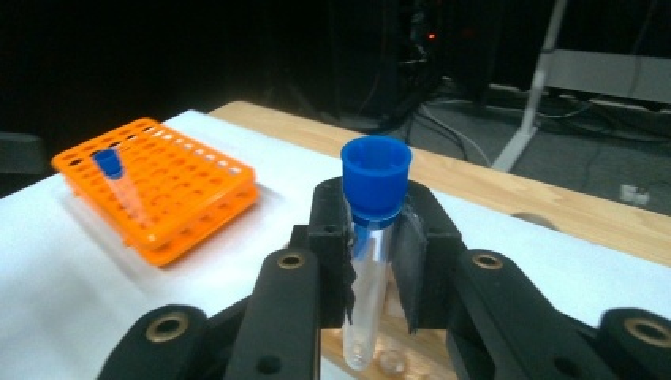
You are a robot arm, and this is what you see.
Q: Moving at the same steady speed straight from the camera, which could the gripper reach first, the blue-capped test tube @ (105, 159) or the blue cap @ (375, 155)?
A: the blue cap
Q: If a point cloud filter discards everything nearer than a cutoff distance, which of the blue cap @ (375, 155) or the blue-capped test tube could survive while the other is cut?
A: the blue-capped test tube
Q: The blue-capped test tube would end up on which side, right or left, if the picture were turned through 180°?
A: right
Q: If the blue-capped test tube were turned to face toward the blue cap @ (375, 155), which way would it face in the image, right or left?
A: right
